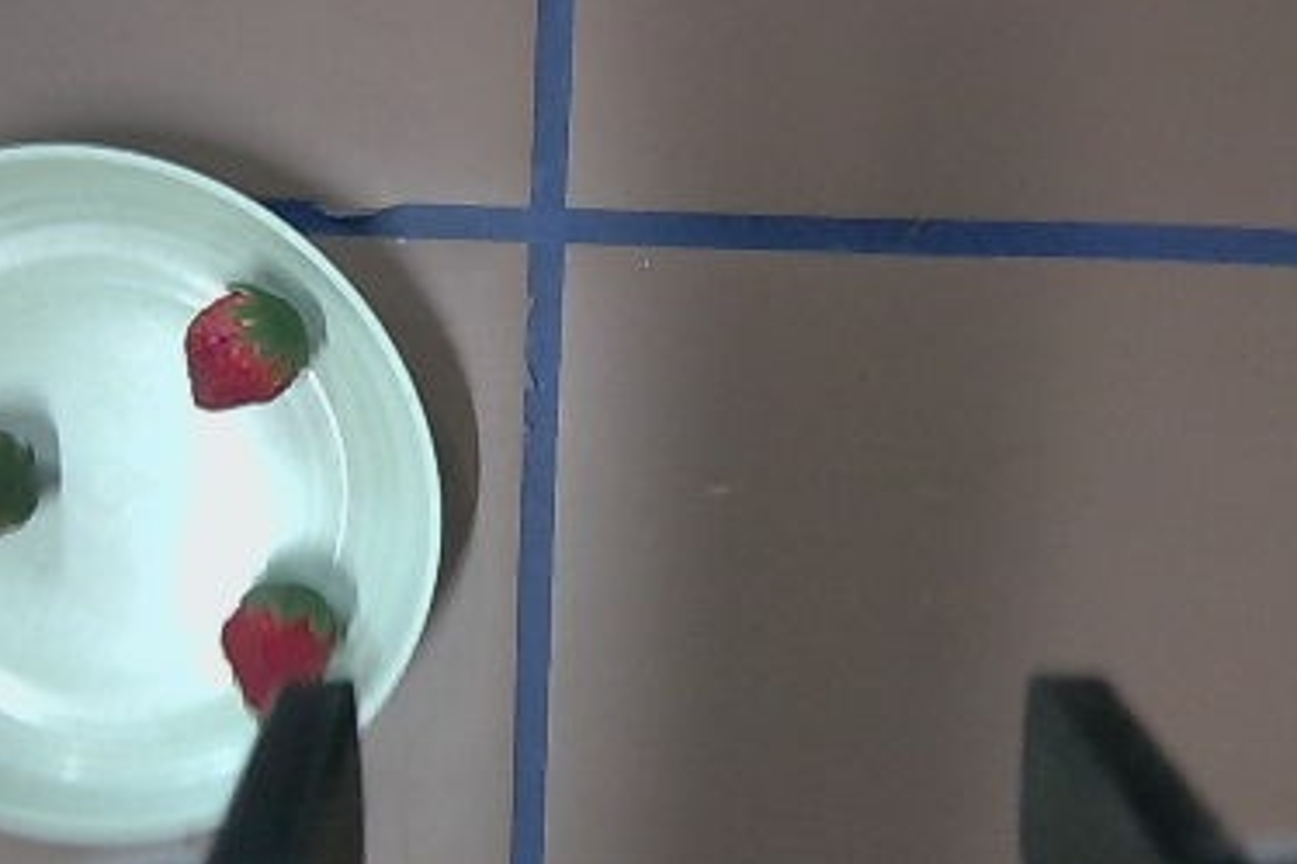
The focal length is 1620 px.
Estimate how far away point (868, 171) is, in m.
0.44
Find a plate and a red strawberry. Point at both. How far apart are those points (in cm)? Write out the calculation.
Plate: pixel (36, 681), depth ≈ 47.3 cm
Red strawberry: pixel (244, 338), depth ≈ 42.6 cm
Offset across the image ≈ 12.2 cm
Depth offset = 47.3 - 42.6 = 4.7 cm
Straight-line distance = √(offset across the image² + depth offset²) = √(12.2² + 4.7²) = 13.1 cm
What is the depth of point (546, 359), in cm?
45.3
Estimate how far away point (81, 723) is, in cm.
47.3
